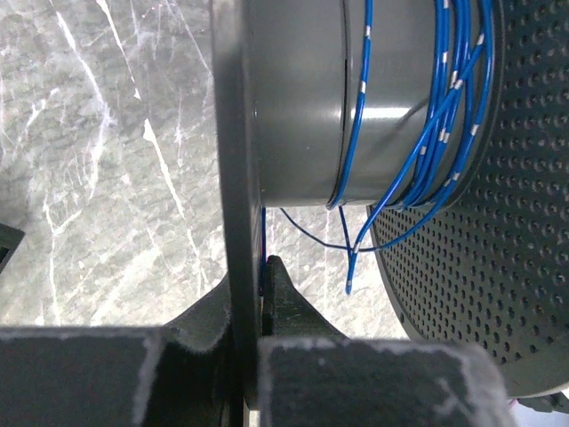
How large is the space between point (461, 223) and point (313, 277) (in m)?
0.345

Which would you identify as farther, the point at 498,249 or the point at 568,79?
the point at 498,249

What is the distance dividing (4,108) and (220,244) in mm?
222

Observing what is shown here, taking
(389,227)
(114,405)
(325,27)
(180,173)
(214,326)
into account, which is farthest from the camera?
(180,173)

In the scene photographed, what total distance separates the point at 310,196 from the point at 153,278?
11.40 inches

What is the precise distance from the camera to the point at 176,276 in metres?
0.380

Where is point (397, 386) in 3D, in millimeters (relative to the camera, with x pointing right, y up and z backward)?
(9, -14, -32)

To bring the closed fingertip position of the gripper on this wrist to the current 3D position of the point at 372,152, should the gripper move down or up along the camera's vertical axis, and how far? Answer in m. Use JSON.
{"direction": "up", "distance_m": 0.036}

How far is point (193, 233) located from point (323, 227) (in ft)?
0.526

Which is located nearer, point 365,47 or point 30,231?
point 365,47

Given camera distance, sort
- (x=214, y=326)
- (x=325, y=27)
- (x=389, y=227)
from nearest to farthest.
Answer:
(x=214, y=326)
(x=325, y=27)
(x=389, y=227)

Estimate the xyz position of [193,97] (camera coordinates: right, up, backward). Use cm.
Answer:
(-9.3, 11.8, -38.9)

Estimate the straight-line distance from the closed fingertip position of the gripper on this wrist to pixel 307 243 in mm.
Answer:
310

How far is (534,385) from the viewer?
92 mm

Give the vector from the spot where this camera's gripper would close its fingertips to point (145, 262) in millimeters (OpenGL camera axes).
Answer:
(-125, -29, -216)

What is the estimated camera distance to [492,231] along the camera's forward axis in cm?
10.9

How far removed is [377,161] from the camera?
111mm

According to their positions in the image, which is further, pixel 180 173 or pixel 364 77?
pixel 180 173

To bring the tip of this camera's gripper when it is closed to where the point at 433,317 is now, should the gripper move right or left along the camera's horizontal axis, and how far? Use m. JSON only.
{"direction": "right", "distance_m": 0.063}

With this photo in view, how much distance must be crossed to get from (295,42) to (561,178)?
0.233 feet

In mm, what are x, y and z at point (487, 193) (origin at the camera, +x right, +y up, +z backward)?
(59, 6, -113)

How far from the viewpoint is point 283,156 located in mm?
109

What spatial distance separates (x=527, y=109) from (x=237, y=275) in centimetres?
8.4

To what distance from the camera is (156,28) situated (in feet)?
1.215

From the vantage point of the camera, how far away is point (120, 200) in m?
0.354

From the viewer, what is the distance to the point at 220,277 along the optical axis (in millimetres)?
402

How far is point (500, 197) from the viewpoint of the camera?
0.108m
